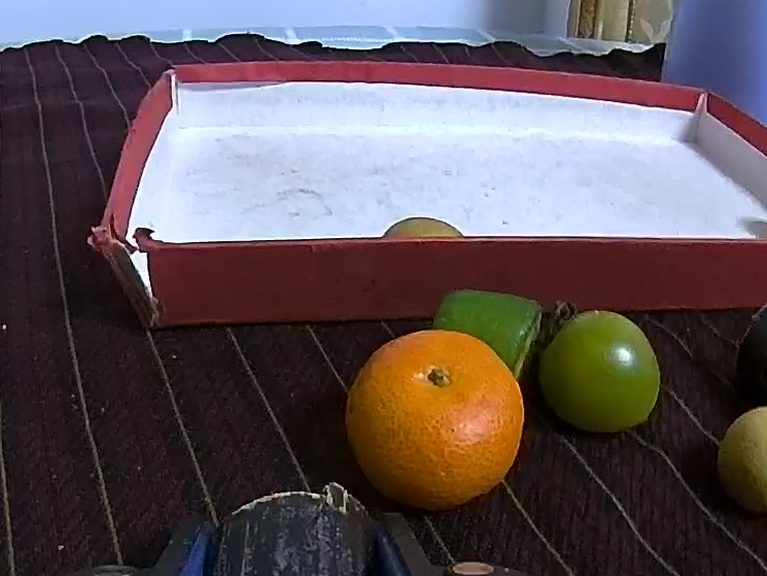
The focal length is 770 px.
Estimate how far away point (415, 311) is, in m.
0.243
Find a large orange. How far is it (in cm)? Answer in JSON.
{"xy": [433, 416], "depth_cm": 16.7}
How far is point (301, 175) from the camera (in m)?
0.338
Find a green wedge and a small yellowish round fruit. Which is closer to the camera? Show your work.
Green wedge: at (488, 326), depth ≈ 19.9 cm
Small yellowish round fruit: at (766, 462), depth ≈ 16.9 cm
Depths: 16.9 < 19.9
Closer: small yellowish round fruit
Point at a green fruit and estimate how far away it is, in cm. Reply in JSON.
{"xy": [598, 371], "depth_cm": 19.1}
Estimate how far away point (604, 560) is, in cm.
16.6
